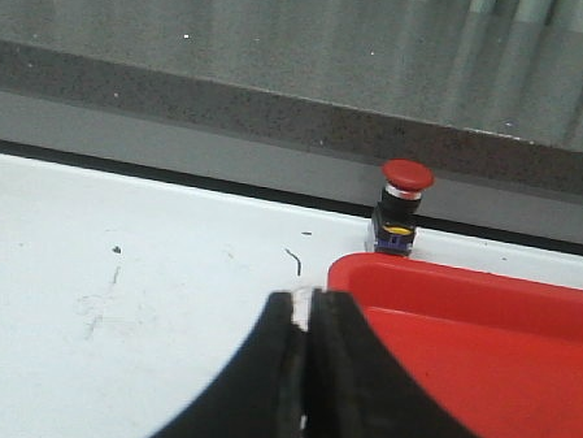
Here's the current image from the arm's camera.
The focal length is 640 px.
depth at the red tray near x=520, y=377	16 inches
lens-to-spot at pixel x=339, y=404 distance	3 inches
3D dist the red tray near x=520, y=377 to the spot at pixel x=147, y=208	12 inches
true distance the spot at pixel x=581, y=426 to the spot at pixel x=339, y=404	14 inches
range offset the spot at pixel x=552, y=164 behind the spot at pixel x=581, y=426	6 inches
farther from camera (the spot at pixel x=33, y=231 vs the spot at pixel x=521, y=434)	the spot at pixel x=33, y=231
depth to the spot at pixel x=147, y=208	20 inches
